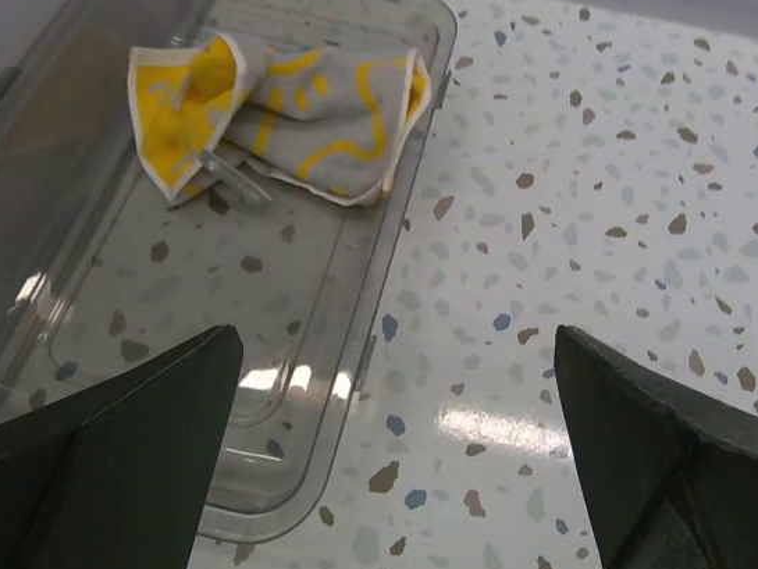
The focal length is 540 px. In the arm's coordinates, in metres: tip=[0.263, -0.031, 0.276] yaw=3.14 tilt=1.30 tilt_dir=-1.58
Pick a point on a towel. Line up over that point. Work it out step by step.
Towel: at (321, 118)
Spot straight below the gripper: (391, 447)
Gap right in the image: about -0.061 m
Gap up in the image: about 0.236 m
Image right, in the arm's axes = (cos(yaw), sin(yaw)) = (cos(3.14), sin(3.14)) = (-1.000, 0.002)
Image up, in the arm's axes = (-sin(yaw), cos(yaw)) = (-0.002, -1.000)
Move = gap right * image right + gap up * image up = -0.061 * (-1.000, 0.002) + 0.236 * (-0.002, -1.000) = (0.061, -0.236) m
New position = tip + move = (0.263, -0.031) + (0.061, -0.236) = (0.324, -0.267) m
Distance to move = sqrt(0.061^2 + (-0.236)^2) = 0.244 m
Lined up before moving (within 0.02 m)? 0.244 >= 0.02, so no
